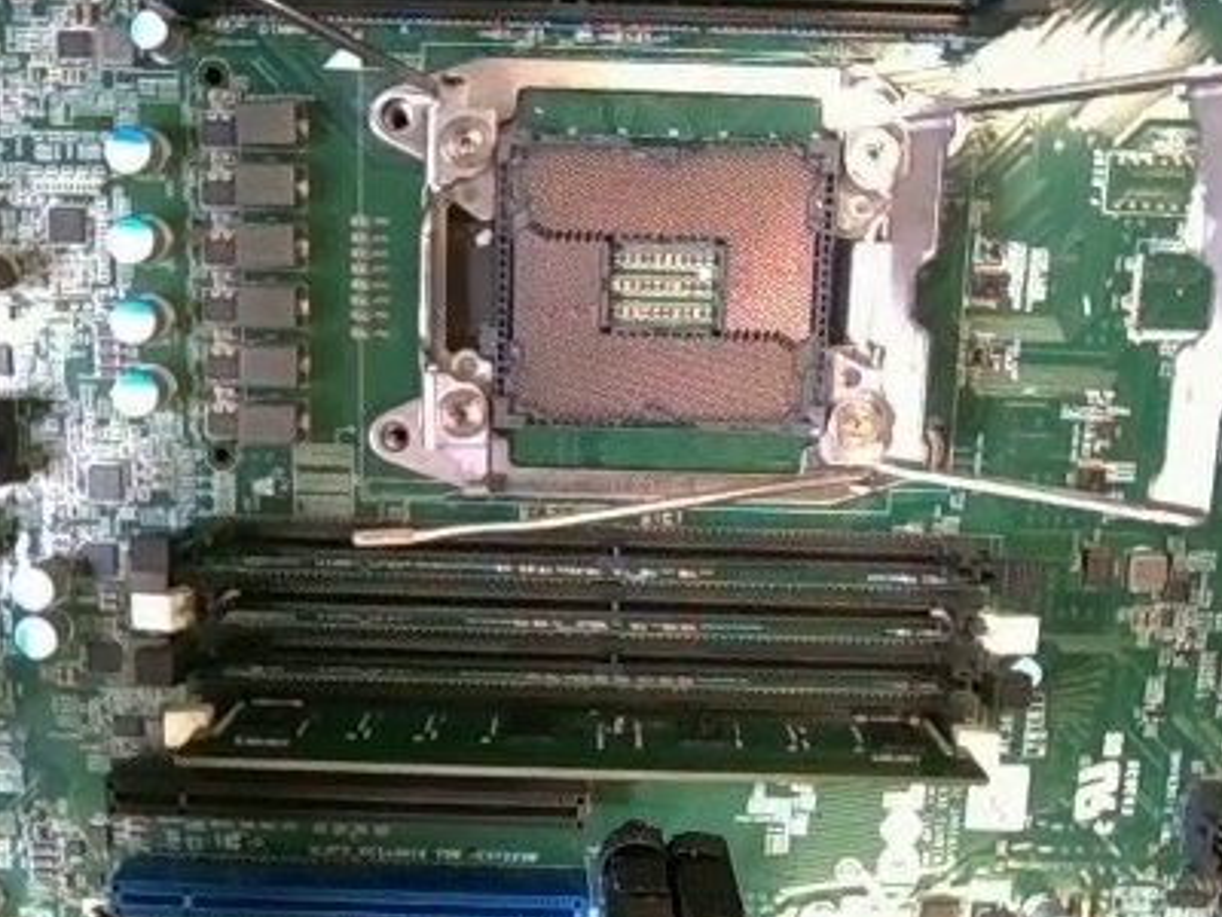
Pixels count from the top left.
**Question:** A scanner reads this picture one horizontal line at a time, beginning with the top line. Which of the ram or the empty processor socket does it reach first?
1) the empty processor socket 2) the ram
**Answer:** 1)

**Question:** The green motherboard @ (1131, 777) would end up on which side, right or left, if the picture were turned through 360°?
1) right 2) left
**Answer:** 1)

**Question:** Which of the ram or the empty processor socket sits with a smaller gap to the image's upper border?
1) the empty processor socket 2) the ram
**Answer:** 1)

